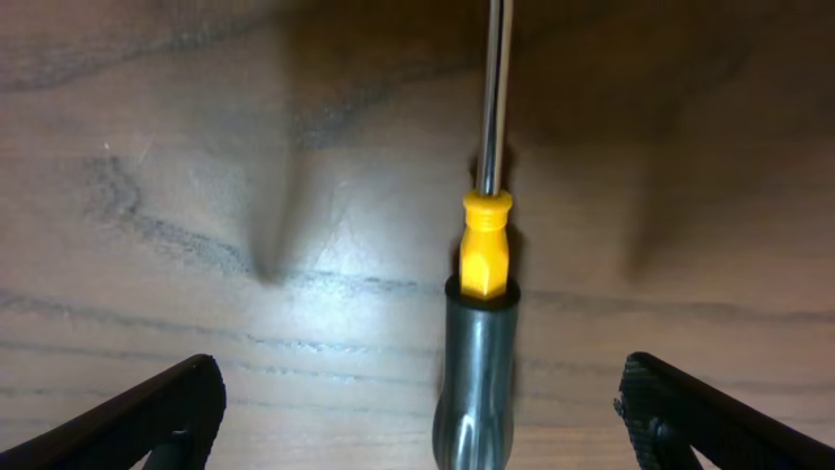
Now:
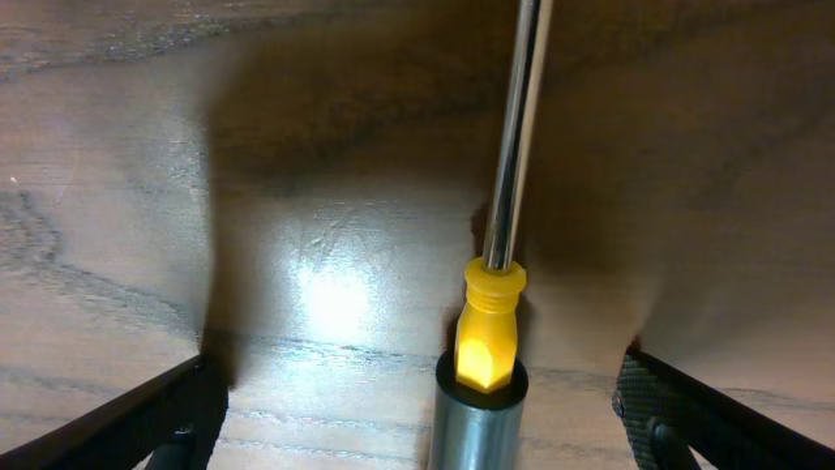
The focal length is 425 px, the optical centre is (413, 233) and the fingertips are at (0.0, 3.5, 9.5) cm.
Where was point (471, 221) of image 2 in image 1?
[467, 161]
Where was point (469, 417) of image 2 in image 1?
[472, 319]
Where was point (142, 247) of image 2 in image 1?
[204, 198]
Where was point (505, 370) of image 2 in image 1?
[500, 280]
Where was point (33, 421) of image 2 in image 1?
[112, 356]
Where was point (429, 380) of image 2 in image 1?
[439, 306]
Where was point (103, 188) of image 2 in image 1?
[175, 150]
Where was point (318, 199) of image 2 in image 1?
[344, 150]
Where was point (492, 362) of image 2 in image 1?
[489, 272]
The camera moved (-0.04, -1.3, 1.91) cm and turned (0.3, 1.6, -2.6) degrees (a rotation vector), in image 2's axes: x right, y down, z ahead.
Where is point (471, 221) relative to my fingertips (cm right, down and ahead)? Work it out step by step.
Same point in image 1: (467, 161)
Lens distortion: small
Corrected for the turn = (467, 161) rotated by (-0.3, -1.6, 2.6) degrees = (458, 166)
Disparity in y = 166 - 221 = -55 px
Pixels from centre = 166 - 233 = -67 px
Depth = (focal length · move down - pixels from centre · move ahead) / disparity = (425 · (-1.3) - (-67) · 1.91) / (-55) = (-552.5 - (-127.97)) / (-55) = -424.53 / (-55) = 7.7 cm
Right of the camera = (x - centre x) · depth / focal length = (471 - 413) · 7.7 / 425 = 1.1 cm
Down from the camera = (y - centre y) · depth / focal length = (221 - 233) · 7.7 / 425 = -0.2 cm
From the fingertips = (right, down, depth) - fingertips = (1.1, -0.2, 7.7) - (0.0, 3.5, 9.5) = (1.1, -3.7, -1.8) cm
Would closing now pinch that exact spot? no
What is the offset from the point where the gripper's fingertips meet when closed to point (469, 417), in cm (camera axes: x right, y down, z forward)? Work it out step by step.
Same point in image 1: (472, 319)
Lens distortion: small
Corrected for the turn = (472, 319) rotated by (-0.3, -1.6, 2.6) degrees = (456, 323)
Disparity in y = 323 - 417 = -94 px
Pixels from centre = 323 - 233 = 90 px
Depth = (focal length · move down - pixels from centre · move ahead) / disparity = (425 · (-1.3) - 90 · 1.91) / (-94) = (-552.5 - 171.9) / (-94) = -724.4 / (-94) = 7.7 cm
Right of the camera = (x - centre x) · depth / focal length = (469 - 413) · 7.7 / 425 = 1.0 cm
Down from the camera = (y - centre y) · depth / focal length = (417 - 233) · 7.7 / 425 = 3.3 cm
From the fingertips = (right, down, depth) - fingertips = (1.0, 3.3, 7.7) - (0.0, 3.5, 9.5) = (1.0, -0.2, -1.8) cm
Would closing now pinch that exact spot? yes
